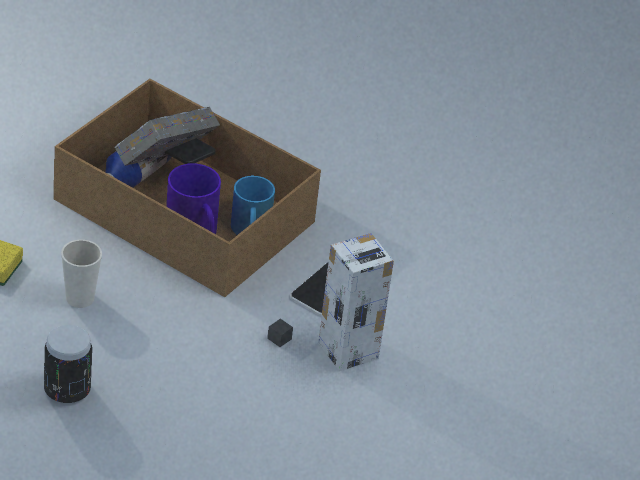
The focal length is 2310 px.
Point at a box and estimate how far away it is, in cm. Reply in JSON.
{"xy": [355, 301], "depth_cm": 370.3}
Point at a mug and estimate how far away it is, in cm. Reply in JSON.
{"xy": [195, 194], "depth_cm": 402.7}
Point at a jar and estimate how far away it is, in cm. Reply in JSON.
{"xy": [67, 364], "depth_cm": 362.3}
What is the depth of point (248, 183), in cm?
402.3
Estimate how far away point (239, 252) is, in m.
3.87
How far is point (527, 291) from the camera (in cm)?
399.0
